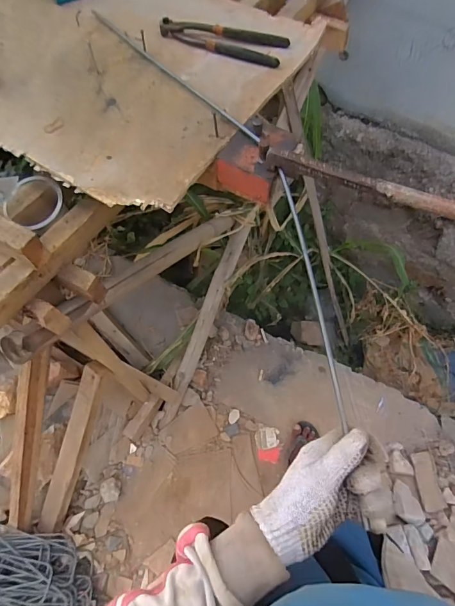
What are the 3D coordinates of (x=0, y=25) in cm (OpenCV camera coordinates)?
(-40.9, -49.9, 68.4)

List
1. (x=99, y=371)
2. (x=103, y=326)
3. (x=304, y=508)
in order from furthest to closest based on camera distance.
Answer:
(x=103, y=326) > (x=99, y=371) > (x=304, y=508)

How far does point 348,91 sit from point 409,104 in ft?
0.685

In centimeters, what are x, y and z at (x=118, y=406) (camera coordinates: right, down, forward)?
(-38.6, 36.8, 135.0)

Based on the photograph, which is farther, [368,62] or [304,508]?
[368,62]

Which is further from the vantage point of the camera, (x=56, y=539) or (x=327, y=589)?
(x=56, y=539)

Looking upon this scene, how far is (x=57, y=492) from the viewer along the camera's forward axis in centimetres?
113.8

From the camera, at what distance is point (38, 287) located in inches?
23.23

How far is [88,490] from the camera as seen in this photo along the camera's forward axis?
1.279 m

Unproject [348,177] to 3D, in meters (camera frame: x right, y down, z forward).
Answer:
(0.157, -0.164, 0.494)

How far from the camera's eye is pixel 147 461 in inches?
52.11

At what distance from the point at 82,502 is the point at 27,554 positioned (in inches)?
8.12

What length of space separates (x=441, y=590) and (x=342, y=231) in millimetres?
1328

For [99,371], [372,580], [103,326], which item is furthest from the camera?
[103,326]

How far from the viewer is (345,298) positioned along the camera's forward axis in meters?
1.762

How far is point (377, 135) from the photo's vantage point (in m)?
1.351

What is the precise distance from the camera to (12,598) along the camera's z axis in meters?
1.041

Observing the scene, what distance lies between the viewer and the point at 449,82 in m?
1.136

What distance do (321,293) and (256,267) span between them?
0.442 metres

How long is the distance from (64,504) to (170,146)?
3.624ft

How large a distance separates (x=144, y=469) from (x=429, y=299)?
1461mm

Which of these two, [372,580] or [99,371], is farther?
[99,371]

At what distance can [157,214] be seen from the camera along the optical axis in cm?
235.6
